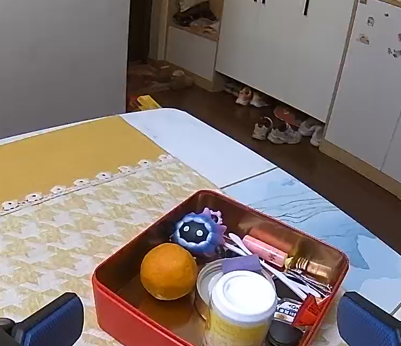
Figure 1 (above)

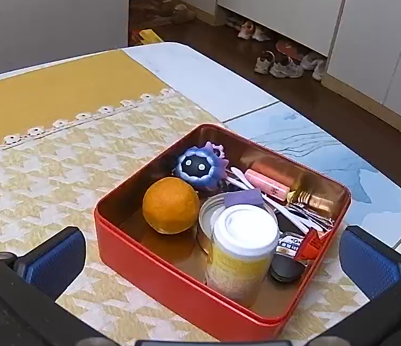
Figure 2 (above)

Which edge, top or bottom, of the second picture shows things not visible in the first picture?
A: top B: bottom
B
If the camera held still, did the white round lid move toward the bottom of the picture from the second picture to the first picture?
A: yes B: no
A
